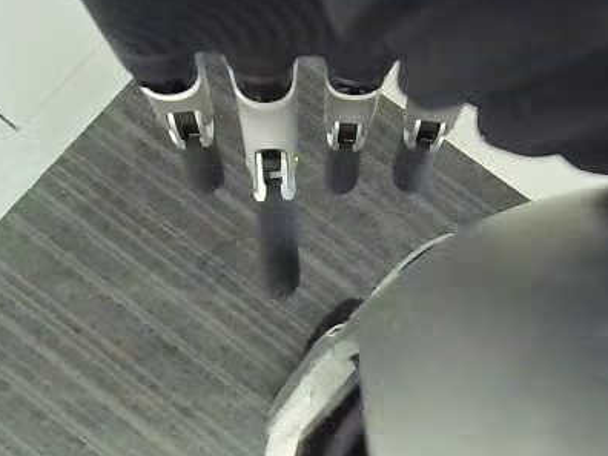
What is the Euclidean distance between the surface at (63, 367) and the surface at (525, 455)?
Around 66.6 cm.
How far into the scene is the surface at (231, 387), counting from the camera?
Around 62.7 cm.
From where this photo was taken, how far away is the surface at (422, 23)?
Around 7.4 cm.
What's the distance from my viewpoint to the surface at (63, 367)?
Around 62.3 cm.
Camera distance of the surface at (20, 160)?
Around 65.3 cm.
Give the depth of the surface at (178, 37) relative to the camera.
Around 9.7 cm.
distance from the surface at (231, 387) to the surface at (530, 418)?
Around 60.4 cm.
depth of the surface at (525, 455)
Around 6.2 cm.
